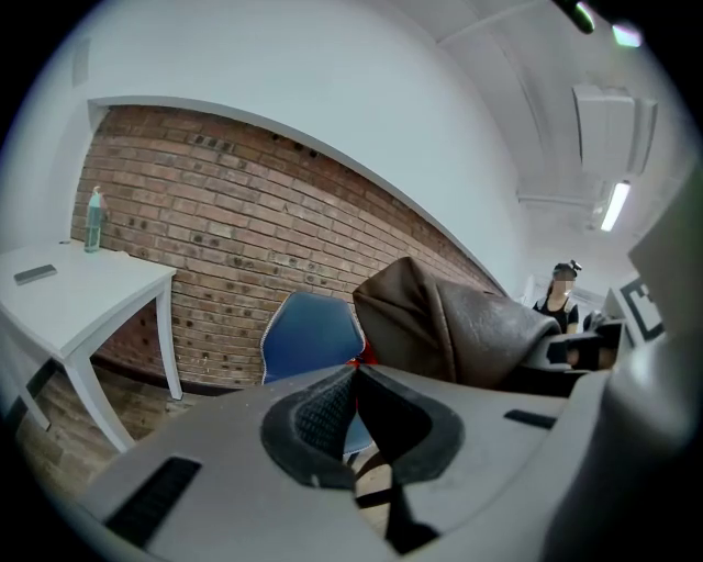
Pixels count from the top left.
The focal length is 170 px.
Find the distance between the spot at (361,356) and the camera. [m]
I'd estimate 1.001 m.

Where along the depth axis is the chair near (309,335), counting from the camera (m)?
It's 0.663 m away.

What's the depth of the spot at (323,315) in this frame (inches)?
Around 27.7 in.

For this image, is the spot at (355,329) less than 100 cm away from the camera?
yes

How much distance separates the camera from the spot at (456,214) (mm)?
1024 mm.

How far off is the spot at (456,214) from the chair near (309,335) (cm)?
Roughly 121.6 cm in a straight line.

